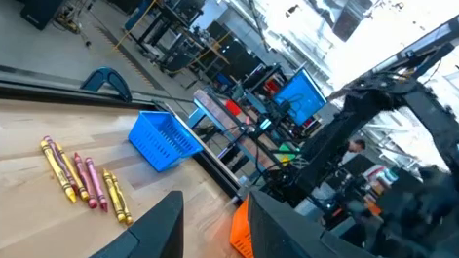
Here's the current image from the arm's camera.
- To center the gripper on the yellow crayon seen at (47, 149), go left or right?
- left
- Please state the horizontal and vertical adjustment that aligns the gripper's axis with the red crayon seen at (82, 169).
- left 0.148 meters and down 0.100 meters
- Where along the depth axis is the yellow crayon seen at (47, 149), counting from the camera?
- around 0.376 meters
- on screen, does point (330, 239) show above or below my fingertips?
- below
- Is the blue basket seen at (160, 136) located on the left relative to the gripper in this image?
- yes
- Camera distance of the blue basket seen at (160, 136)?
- around 0.547 meters
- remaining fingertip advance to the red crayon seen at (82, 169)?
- around 0.269 meters
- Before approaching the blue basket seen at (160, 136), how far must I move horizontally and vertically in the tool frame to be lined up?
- left 0.065 meters and down 0.105 meters
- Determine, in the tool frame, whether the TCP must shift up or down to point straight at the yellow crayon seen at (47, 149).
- down
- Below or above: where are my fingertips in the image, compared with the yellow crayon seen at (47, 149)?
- below
